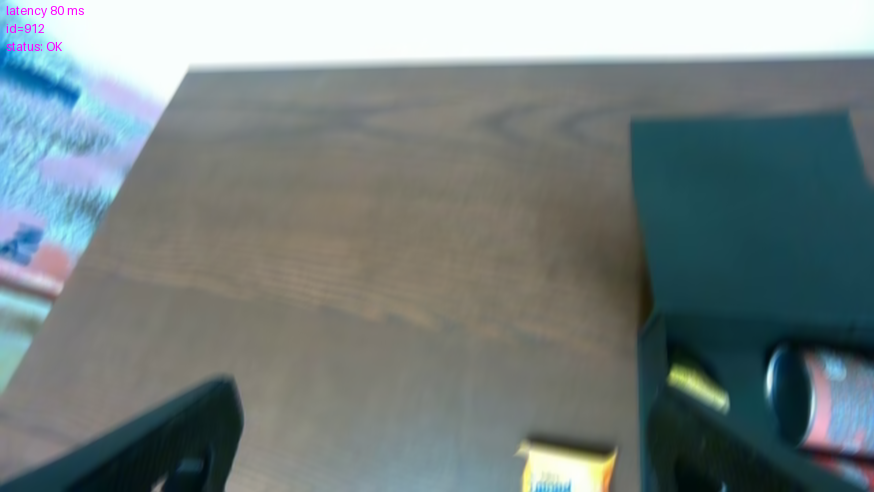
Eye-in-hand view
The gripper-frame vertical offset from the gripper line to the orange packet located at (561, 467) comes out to 0.23 metres down.
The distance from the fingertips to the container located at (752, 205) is 0.42 metres.
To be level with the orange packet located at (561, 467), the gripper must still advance 0.16 metres.
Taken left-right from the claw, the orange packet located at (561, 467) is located 0.09 metres right.
